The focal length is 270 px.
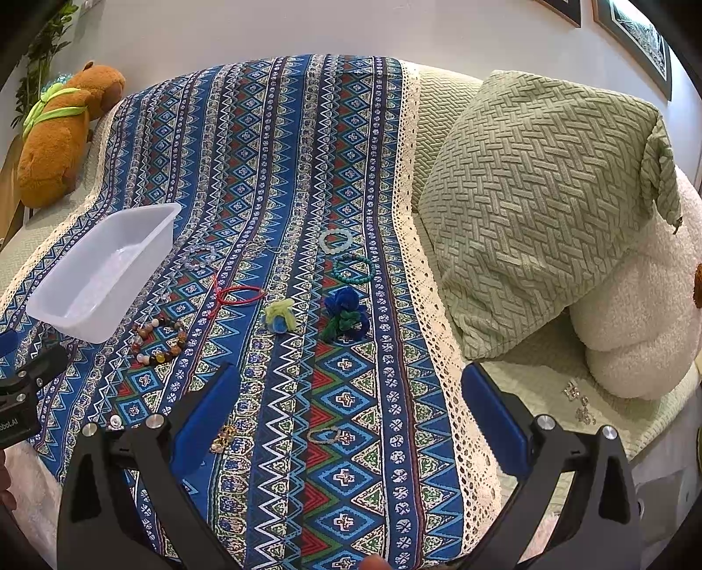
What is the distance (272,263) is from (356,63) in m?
0.442

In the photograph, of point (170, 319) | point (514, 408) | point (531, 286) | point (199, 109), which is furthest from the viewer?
point (199, 109)

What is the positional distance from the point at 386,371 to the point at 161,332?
0.859 feet

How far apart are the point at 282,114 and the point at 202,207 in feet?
0.790

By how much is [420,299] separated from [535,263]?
0.153 m

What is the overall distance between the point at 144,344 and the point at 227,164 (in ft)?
1.242

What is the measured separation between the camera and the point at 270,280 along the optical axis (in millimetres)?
343

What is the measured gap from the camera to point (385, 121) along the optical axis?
17.27 inches

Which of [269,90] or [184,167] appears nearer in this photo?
[269,90]

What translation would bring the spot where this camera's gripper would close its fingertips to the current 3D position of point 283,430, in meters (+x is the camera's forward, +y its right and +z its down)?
(0.067, -0.055, 0.078)

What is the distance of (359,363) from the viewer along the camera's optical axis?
25.5cm

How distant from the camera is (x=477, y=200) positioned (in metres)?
0.264

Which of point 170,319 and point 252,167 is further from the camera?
point 252,167

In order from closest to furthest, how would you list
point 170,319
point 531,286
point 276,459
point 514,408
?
point 514,408 → point 276,459 → point 531,286 → point 170,319

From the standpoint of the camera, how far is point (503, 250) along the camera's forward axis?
228 mm

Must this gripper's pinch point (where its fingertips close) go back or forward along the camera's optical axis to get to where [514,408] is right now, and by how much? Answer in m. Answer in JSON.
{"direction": "back", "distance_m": 0.059}

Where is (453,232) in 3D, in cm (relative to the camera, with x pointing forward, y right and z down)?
(31.8, 13.3, -7.5)

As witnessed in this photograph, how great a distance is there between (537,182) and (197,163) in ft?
1.881

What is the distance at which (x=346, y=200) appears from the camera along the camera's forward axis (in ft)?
1.604

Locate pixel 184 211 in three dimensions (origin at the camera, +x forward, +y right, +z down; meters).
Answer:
(0.454, -0.332, -0.160)

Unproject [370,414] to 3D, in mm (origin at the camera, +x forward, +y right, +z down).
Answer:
(213, 19, 105)

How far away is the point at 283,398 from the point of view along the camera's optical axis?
0.219m

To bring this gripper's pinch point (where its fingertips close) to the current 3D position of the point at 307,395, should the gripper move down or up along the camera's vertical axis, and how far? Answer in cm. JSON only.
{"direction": "down", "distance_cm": 5.6}

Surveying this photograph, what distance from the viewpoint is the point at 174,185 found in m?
0.452

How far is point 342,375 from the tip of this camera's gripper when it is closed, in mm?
120

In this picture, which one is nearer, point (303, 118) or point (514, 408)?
point (514, 408)

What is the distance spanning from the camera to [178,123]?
1.351ft
